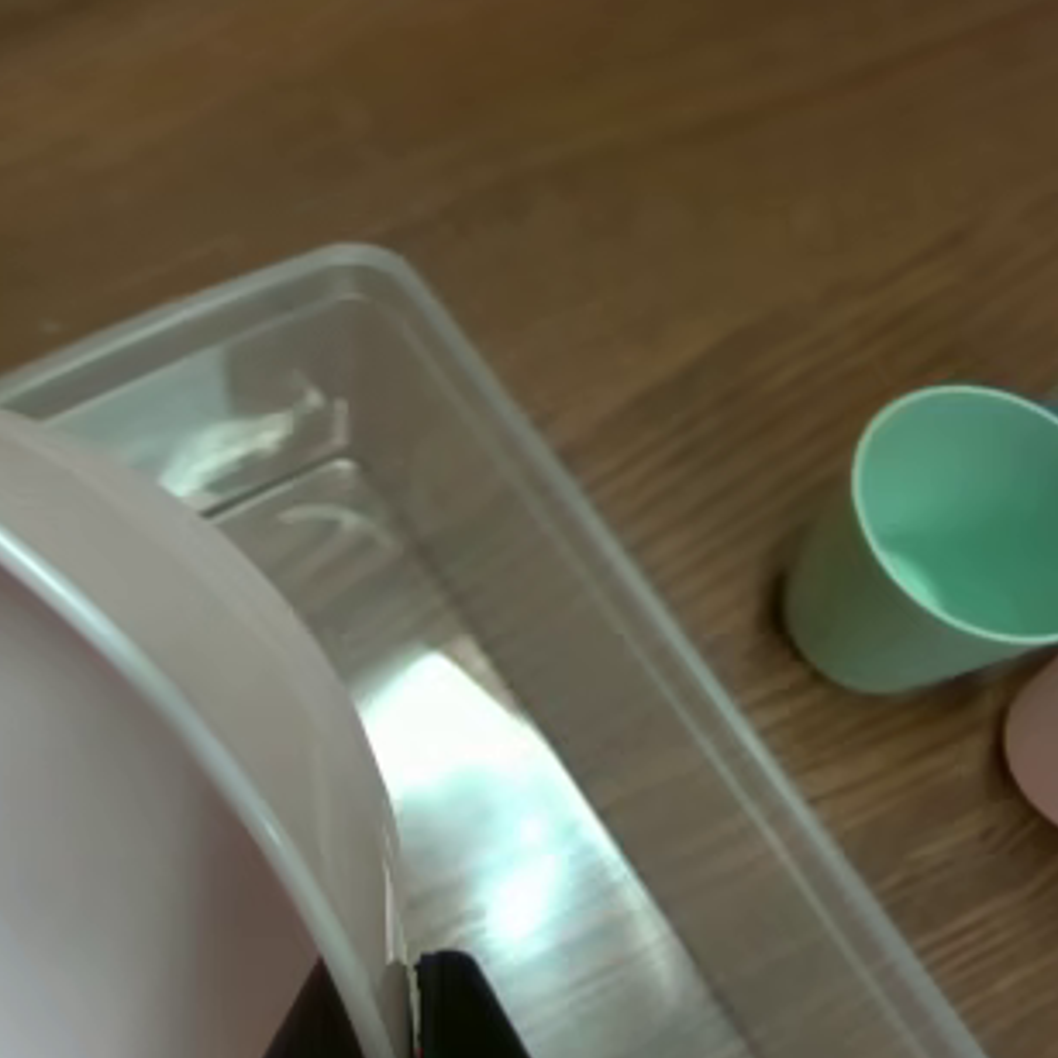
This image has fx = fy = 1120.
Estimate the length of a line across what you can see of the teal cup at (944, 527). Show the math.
True size ≈ 7.7 cm
Endpoints: (904, 399), (989, 665)
Apparent size = √((989 − 904)² + (665 − 399)²) = 279 px
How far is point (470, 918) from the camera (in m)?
0.333
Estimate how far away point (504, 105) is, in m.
0.450
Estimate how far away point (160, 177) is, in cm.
42.7
